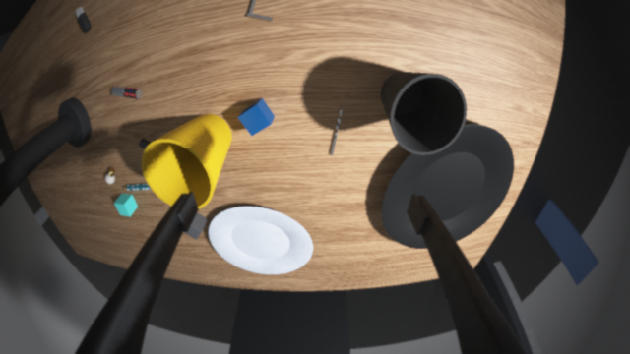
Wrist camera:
The plate seen at x=452, y=185 is at a depth of 320mm.
From where the picture was taken, the cube seen at x=256, y=117 is about 239mm away.
Between point x=380, y=288 and point x=139, y=139, the one more in the foreground is point x=139, y=139.
Of the battery seen at x=127, y=91 and point x=258, y=245, nearest the camera position is the battery seen at x=127, y=91.
